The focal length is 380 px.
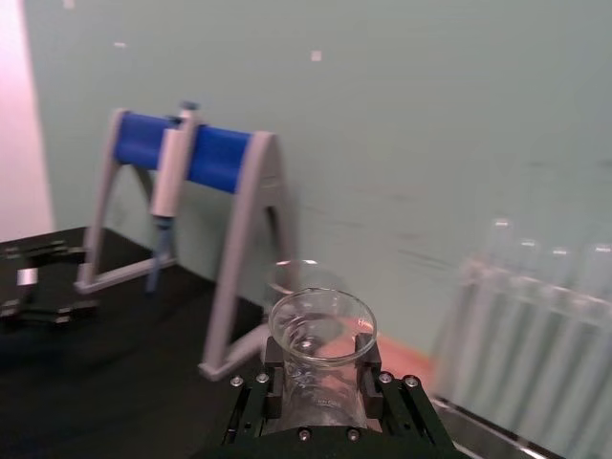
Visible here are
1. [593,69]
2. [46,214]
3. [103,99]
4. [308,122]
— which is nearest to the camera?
[593,69]

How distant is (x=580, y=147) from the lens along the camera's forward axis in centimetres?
31.0

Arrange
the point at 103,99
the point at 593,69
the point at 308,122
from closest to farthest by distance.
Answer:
1. the point at 593,69
2. the point at 308,122
3. the point at 103,99

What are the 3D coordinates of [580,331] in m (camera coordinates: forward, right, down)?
(0.335, 0.249, 0.091)

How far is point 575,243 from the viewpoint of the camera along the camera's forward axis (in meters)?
0.326

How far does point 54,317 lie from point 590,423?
505mm

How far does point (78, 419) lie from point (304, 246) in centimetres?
31.0

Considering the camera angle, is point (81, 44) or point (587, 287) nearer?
point (587, 287)

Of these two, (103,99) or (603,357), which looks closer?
(603,357)

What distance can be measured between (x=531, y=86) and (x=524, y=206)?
0.343 ft

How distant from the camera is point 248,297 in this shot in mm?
601

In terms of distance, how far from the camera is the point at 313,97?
0.454 m

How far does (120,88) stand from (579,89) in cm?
70.3

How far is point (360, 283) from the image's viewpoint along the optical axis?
0.472 meters

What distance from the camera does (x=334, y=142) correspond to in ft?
1.477

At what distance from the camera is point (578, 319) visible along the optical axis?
0.335 metres

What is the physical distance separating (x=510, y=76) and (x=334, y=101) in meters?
0.183

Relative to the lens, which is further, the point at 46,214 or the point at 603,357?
the point at 46,214

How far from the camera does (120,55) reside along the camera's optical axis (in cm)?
67.0

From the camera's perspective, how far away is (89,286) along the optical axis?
22.35 inches

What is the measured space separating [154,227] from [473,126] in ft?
1.937

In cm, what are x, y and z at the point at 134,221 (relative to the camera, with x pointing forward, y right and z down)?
(76.6, -34.6, -1.7)

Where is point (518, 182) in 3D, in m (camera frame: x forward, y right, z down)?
(0.343, 0.197, -0.044)
